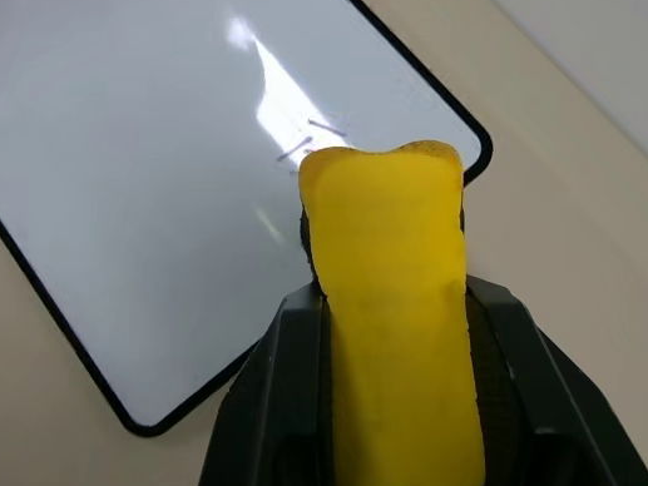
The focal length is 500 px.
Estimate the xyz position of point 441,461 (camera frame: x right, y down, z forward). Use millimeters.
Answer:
(18, 33, 73)

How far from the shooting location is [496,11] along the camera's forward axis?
0.26 m

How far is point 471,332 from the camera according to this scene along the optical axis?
0.263ft

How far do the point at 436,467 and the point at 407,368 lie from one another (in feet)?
0.05

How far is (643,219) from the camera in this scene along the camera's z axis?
24.1cm

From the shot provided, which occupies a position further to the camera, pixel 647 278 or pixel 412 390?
pixel 647 278

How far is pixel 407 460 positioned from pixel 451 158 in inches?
2.15

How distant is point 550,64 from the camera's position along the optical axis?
0.829 ft

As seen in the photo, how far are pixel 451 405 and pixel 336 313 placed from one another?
23 mm

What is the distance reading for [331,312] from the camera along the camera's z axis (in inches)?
3.24

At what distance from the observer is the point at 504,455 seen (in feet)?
0.22

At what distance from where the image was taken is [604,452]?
5.9 cm

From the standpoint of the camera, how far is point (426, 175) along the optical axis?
0.292ft

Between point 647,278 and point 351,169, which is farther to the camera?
point 647,278

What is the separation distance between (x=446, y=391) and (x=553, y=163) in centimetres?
20.3

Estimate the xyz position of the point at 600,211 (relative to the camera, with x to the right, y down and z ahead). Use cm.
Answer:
(13.8, -1.6, 24.0)

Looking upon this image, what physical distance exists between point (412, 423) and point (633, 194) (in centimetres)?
22.7

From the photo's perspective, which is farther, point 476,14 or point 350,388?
point 476,14

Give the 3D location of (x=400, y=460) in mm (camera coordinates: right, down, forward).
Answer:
(12, 33, 73)

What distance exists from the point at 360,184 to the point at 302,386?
0.04m

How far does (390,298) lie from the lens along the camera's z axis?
0.08 meters
